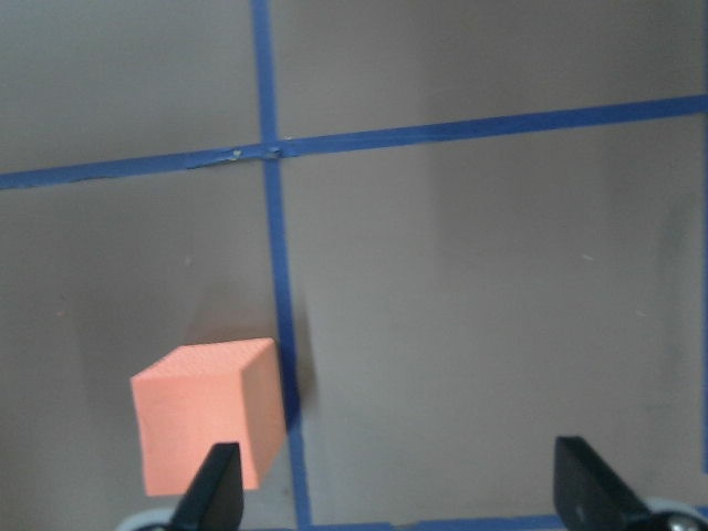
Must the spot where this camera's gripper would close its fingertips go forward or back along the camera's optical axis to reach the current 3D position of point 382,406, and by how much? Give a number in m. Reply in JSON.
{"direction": "forward", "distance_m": 0.148}

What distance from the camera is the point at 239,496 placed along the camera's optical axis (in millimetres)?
143

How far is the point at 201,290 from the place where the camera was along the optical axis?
0.309 metres

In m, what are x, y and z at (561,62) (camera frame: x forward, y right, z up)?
(0.278, 0.112, 0.111)

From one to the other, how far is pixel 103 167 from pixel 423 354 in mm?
219

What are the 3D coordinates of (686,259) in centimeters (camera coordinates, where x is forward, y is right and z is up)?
(28.4, 18.4, 0.4)

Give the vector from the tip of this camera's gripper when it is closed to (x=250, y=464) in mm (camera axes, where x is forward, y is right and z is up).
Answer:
(97, -65, -41)

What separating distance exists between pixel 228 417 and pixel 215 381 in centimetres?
1.9

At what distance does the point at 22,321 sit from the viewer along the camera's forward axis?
320 millimetres

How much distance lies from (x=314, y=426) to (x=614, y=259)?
0.200 metres

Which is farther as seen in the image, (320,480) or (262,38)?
(320,480)

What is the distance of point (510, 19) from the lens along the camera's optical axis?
27.7 cm

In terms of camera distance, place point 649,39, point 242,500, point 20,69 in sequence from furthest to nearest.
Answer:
point 20,69, point 649,39, point 242,500

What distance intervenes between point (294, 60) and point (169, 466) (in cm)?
22.8

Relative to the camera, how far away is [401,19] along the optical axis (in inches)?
11.10

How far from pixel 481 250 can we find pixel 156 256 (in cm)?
19.2

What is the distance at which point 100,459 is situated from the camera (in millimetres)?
327

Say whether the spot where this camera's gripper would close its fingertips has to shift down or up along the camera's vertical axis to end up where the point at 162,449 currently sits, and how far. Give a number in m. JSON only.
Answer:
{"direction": "down", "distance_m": 0.035}

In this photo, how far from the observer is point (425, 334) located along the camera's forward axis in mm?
301

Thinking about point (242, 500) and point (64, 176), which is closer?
point (242, 500)

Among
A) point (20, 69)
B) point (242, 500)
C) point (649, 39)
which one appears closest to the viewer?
point (242, 500)

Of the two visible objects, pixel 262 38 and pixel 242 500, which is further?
pixel 262 38

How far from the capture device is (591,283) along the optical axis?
29.0 centimetres

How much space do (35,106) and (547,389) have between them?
1.130 feet

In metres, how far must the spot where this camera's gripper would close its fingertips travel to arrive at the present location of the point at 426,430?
0.156

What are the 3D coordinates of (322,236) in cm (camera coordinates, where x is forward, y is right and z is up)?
(29.9, -1.9, 1.8)

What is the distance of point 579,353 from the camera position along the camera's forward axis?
11.62 inches
